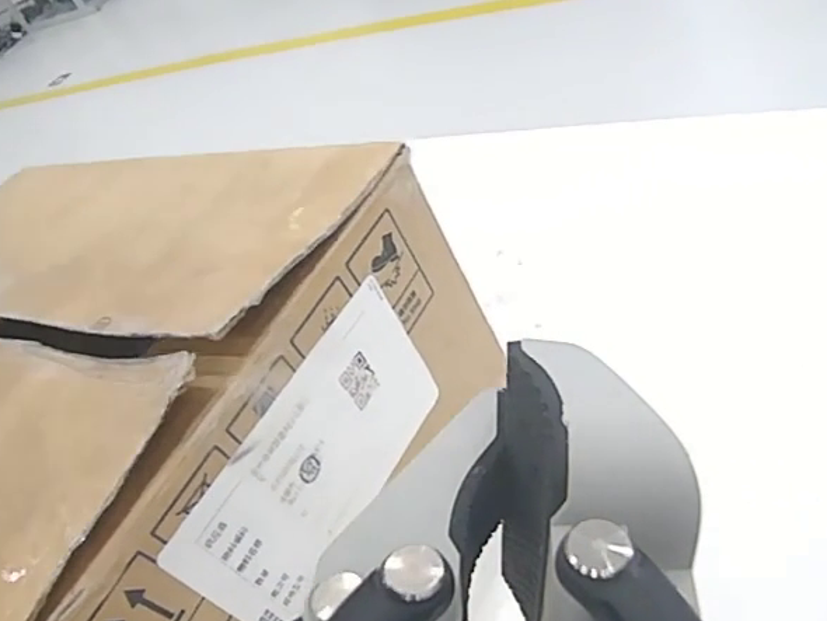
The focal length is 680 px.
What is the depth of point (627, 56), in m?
1.734
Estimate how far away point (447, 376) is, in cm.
31.5
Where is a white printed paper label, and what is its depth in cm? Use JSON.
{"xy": [299, 446], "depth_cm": 24.6}
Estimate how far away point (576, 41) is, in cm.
187.2
